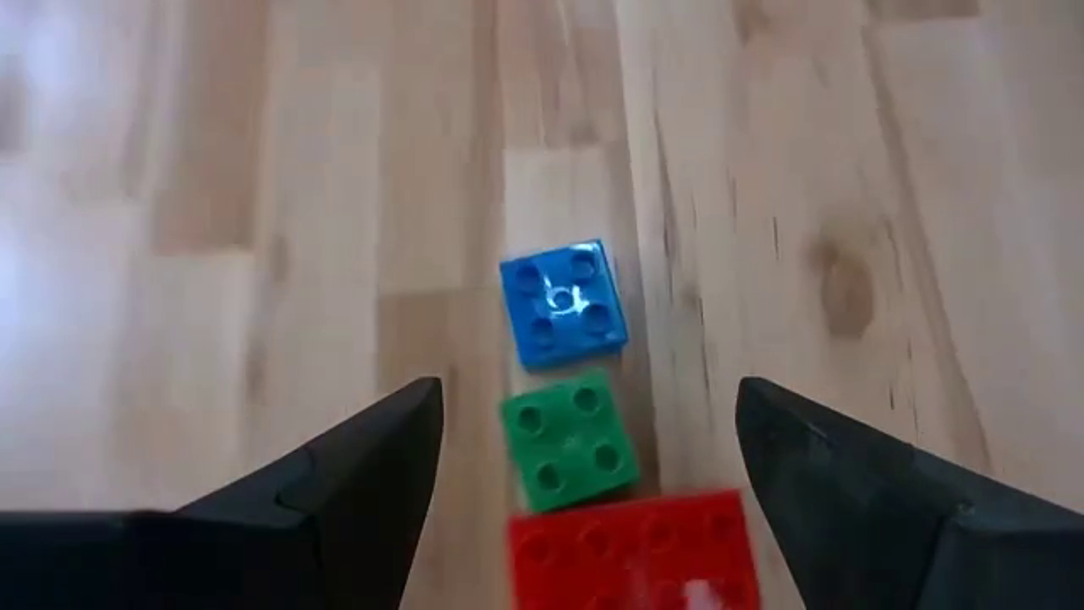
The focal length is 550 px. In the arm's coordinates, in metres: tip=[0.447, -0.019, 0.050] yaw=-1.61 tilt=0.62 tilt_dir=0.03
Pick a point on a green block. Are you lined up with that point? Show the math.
Green block: at (569, 444)
Going straight down, the gripper lands at: (591, 420)
Gap right in the picture ≈ -0.006 m
Gap up in the picture ≈ -0.006 m
Picture right, in the arm's axes = (cos(yaw), sin(yaw)) = (cos(-1.61), sin(-1.61)) = (-0.039, -0.999)
Picture up, in the arm's axes = (-sin(yaw), cos(yaw)) = (0.999, -0.039)
Move = gap right × picture right + gap up × picture up = -0.006 × (-0.039, -0.999) + (-0.006) × (0.999, -0.039) = (-0.006, 0.006) m
Goal = tip + move = (0.447, -0.019) + (-0.006, 0.006) = (0.441, -0.013) m
Distance to move = √((-0.006)² + 0.006²) = 0.008 m
Lined up (within 0.02 m)? 0.008 < 0.02, so yes
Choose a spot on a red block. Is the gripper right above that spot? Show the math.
Red block: at (636, 546)
Going straight down, the gripper lands at: (591, 420)
Gap right in the picture ≈ 0.010 m
Gap up in the picture ≈ -0.031 m
Picture right, in the arm's axes = (cos(yaw), sin(yaw)) = (cos(-1.61), sin(-1.61)) = (-0.039, -0.999)
Picture up, in the arm's axes = (-sin(yaw), cos(yaw)) = (0.999, -0.039)
Move = gap right × picture right + gap up × picture up = 0.010 × (-0.039, -0.999) + (-0.031) × (0.999, -0.039) = (-0.031, -0.009) m
Goal = tip + move = (0.447, -0.019) + (-0.031, -0.009) = (0.416, -0.028) m
Distance to move = √((-0.031)² + (-0.009)²) = 0.032 m
Lined up (within 0.02 m)? 0.032 ≥ 0.02, so no
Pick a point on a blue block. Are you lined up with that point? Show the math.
Blue block: at (564, 304)
Going straight down, the gripper lands at: (591, 420)
Gap right in the picture ≈ -0.007 m
Gap up in the picture ≈ 0.034 m
Picture right, in the arm's axes = (cos(yaw), sin(yaw)) = (cos(-1.61), sin(-1.61)) = (-0.039, -0.999)
Picture up, in the arm's axes = (-sin(yaw), cos(yaw)) = (0.999, -0.039)
Move = gap right × picture right + gap up × picture up = -0.007 × (-0.039, -0.999) + 0.034 × (0.999, -0.039) = (0.034, 0.006) m
Goal = tip + move = (0.447, -0.019) + (0.034, 0.006) = (0.481, -0.013) m
Distance to move = √(0.034² + 0.006²) = 0.035 m
Lined up (within 0.02 m)? 0.035 ≥ 0.02, so no
